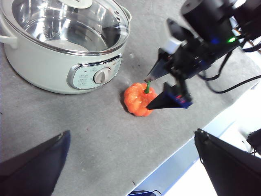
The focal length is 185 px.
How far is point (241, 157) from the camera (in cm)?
9.0
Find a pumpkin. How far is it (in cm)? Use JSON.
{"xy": [139, 99], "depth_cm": 43.0}
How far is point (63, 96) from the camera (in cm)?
41.3
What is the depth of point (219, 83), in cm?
65.7
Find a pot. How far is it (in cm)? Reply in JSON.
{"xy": [61, 49], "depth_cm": 29.6}
